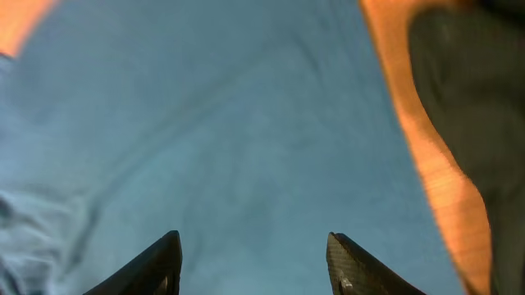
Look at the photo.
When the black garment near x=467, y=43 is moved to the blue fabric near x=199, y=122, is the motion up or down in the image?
Down
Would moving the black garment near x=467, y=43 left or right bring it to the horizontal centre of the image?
Left
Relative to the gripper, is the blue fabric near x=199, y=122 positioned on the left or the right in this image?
Left
